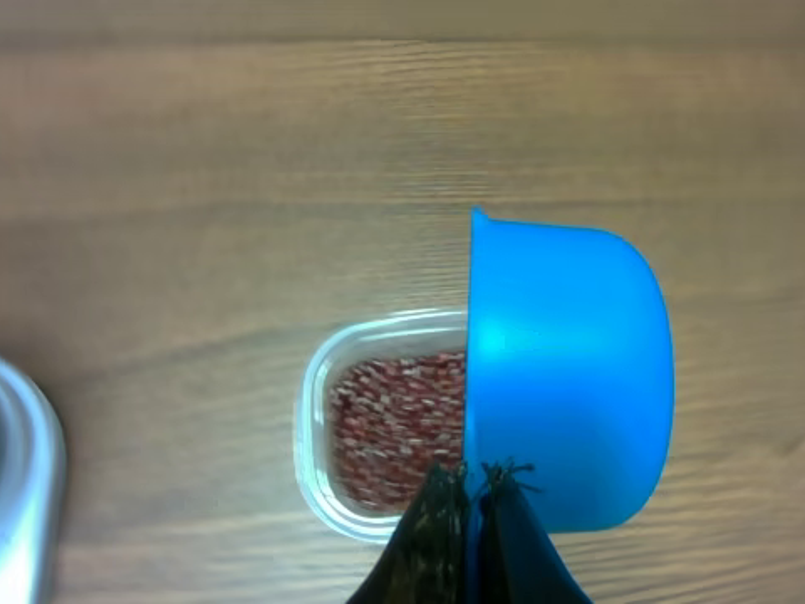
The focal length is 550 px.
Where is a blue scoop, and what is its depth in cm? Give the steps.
Pixel: (567, 346)
Endpoints: (468, 369), (672, 376)
Span in pixels = sqrt((672 - 468)**2 + (376 - 369)**2) = 204 px
Real span ~ 4.1 cm
Depth = focal length * real span / span in pixels = 550 * 4.1 / 204 = 11.1 cm
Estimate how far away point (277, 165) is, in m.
0.411
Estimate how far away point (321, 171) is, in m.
0.414
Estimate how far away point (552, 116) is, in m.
0.462
